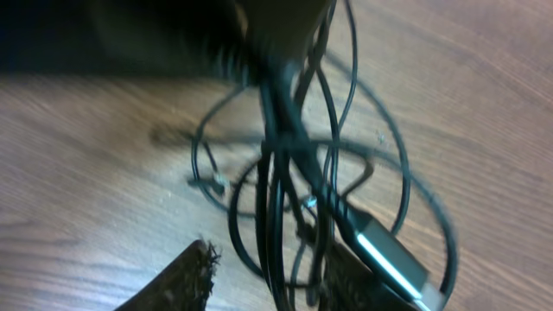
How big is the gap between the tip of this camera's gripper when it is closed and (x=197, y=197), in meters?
0.218

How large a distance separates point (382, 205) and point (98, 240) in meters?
0.307

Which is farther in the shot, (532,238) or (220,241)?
(532,238)

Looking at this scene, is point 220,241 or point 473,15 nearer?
point 220,241

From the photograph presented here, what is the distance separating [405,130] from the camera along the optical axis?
1.076ft

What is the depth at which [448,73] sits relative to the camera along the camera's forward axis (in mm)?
338

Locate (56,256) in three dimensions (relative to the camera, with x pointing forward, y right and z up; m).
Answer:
(0.279, -0.219, -0.103)

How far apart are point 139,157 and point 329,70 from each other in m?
0.229

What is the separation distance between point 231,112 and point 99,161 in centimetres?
14.5

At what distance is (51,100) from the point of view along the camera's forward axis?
0.285 meters

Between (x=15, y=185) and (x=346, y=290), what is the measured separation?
34.5 centimetres

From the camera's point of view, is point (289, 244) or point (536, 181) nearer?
point (289, 244)

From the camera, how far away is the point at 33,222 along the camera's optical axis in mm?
278

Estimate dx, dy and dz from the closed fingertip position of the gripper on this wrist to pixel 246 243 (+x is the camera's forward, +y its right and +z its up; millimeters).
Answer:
(206, -29, -61)

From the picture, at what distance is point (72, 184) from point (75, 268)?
84 millimetres

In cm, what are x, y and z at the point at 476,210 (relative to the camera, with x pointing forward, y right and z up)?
(33.3, 24.3, -6.8)

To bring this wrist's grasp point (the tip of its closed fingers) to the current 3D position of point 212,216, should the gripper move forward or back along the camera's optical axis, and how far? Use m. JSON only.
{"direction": "forward", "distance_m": 0.203}

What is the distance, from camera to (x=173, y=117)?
29.8 cm

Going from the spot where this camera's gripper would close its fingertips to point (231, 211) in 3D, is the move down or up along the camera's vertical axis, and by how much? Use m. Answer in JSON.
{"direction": "down", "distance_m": 0.026}

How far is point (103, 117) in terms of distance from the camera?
29.0cm

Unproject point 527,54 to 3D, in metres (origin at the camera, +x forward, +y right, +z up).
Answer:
(0.352, 0.321, 0.126)

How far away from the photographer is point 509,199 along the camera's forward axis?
339 millimetres

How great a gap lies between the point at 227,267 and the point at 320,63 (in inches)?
9.68

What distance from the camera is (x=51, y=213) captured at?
28.0 centimetres

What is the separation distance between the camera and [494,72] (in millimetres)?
346
